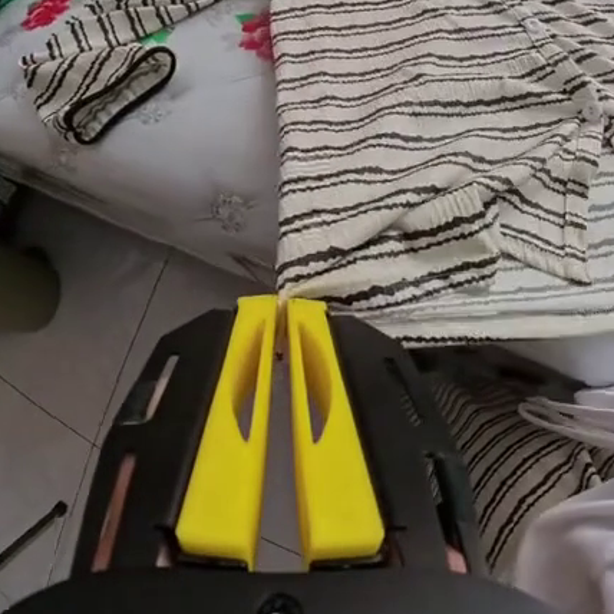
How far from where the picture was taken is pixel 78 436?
1058mm

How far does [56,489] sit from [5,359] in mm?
463

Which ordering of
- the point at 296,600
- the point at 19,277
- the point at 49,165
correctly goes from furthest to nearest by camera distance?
the point at 19,277 > the point at 49,165 > the point at 296,600

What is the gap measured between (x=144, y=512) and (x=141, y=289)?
3.739 ft

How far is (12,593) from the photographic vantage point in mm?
977

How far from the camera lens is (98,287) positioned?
111.8cm

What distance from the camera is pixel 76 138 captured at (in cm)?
30.0

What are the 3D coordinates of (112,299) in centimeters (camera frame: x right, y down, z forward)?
(-57.5, -2.2, 110.9)

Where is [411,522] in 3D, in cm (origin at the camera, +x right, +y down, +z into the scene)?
(1.9, 3.8, 6.4)

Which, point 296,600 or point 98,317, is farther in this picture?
point 98,317

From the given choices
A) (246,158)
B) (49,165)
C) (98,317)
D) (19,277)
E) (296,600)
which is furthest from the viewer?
(98,317)

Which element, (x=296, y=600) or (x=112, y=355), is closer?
(x=296, y=600)

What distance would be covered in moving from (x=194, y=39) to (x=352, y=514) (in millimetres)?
392

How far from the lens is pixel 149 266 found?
3.656 ft

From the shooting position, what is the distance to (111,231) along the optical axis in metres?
1.14

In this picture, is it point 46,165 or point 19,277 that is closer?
point 46,165

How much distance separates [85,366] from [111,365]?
0.305 feet

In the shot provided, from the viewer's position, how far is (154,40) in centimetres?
31.9

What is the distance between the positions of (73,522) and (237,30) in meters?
1.31

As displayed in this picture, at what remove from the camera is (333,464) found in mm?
75

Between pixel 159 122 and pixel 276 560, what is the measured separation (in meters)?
1.09

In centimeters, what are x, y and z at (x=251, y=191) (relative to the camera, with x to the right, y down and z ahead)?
(-4.1, -8.6, 28.9)

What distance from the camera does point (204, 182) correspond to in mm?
295
